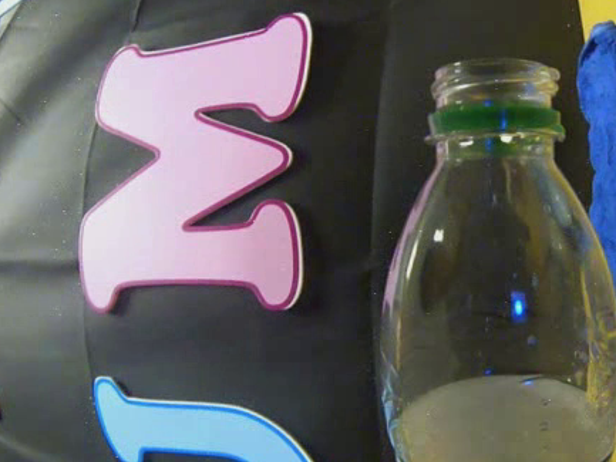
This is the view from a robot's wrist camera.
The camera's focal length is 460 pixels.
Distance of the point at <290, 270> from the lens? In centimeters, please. ~47.6 cm
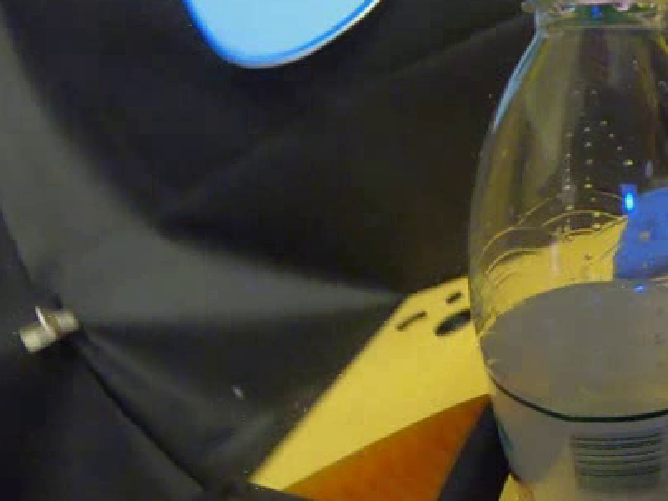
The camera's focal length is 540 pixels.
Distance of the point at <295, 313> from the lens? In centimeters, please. ~76.8 cm
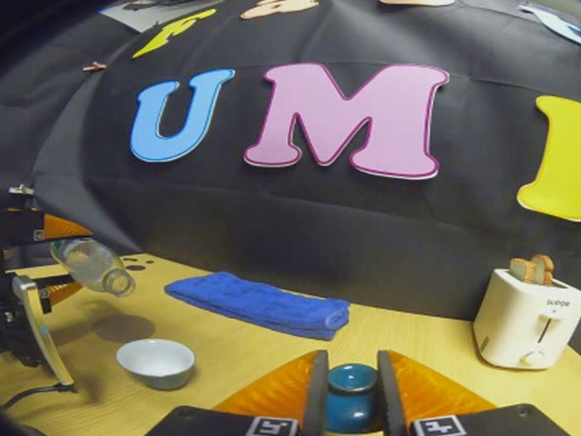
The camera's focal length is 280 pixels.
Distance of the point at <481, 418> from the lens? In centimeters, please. ~4.3 cm
